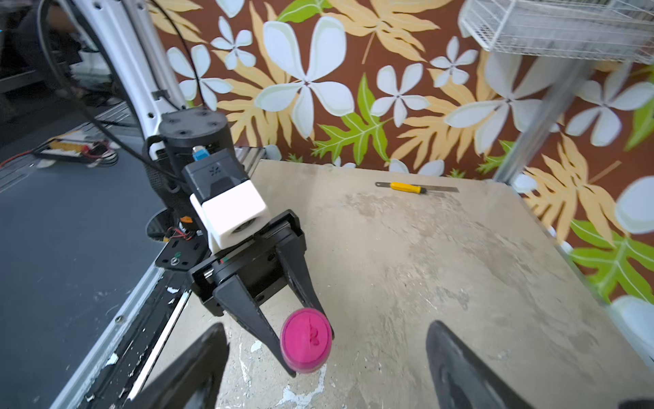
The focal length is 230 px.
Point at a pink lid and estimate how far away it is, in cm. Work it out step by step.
Position in the image: (305, 339)
Edge pixels: (280, 340), (331, 340)
Span in the image = 331 - 280 = 51 px
Real span ≈ 3.2 cm
Distance = focal length × real span / span in the image = 230 × 3.2 / 51 = 14.4 cm
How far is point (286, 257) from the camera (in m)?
0.191
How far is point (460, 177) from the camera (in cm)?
72.1
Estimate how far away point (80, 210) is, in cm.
48.6
